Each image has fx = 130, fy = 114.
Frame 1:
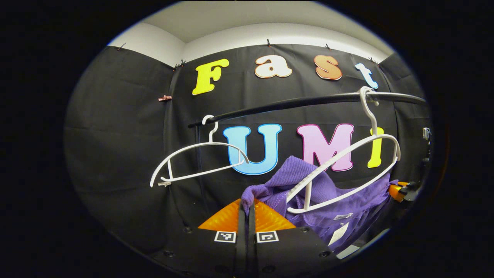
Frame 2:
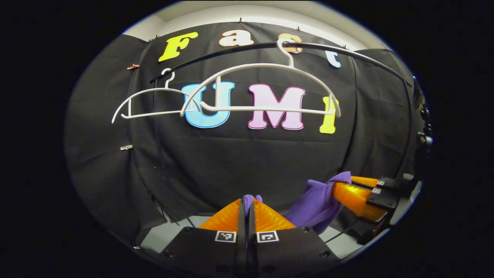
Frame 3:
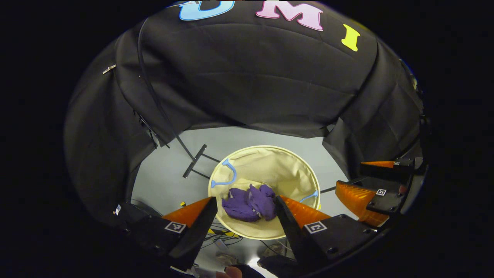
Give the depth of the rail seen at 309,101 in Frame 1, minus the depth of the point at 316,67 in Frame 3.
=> -29.4 cm
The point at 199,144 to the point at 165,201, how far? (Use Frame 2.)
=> about 74.2 cm
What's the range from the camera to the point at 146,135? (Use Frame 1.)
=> about 64.0 cm
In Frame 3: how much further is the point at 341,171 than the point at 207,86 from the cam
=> about 42.2 cm
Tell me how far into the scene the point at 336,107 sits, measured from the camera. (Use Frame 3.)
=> about 80.0 cm
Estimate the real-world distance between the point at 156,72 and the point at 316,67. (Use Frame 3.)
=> about 89.4 cm
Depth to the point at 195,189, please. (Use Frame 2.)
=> about 81.6 cm
